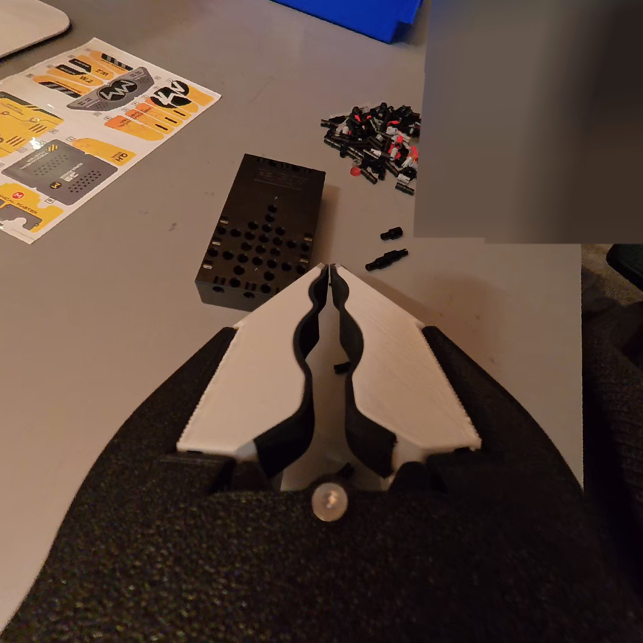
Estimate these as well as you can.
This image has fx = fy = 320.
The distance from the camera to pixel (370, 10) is 34 cm.
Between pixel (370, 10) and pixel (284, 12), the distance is 10 cm.
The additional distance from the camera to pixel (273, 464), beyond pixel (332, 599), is 3 cm.
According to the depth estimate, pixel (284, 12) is 36 cm from the camera.
